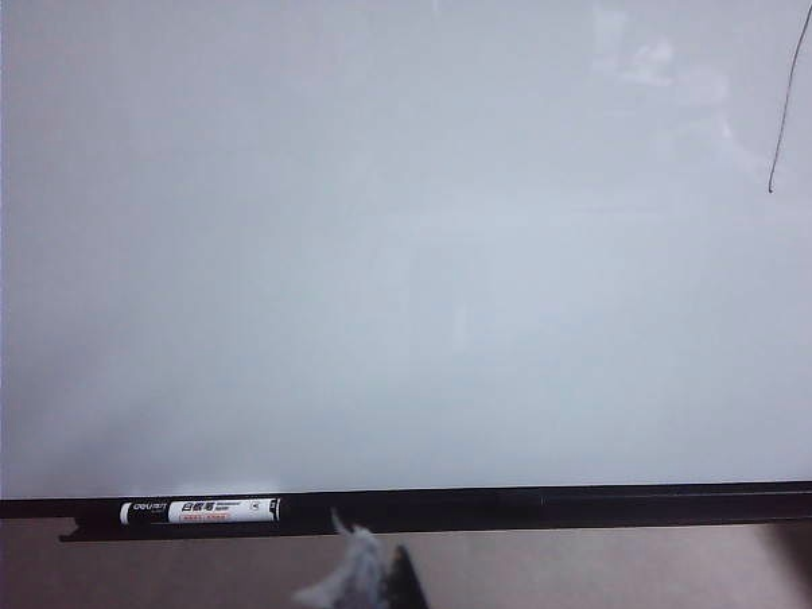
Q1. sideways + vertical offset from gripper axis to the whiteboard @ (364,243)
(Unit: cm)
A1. It's 4.3 cm left and 6.2 cm down.

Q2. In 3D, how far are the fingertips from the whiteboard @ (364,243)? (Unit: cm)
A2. Looks like 30.6 cm.

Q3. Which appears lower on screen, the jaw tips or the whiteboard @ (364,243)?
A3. The jaw tips are lower in the image.

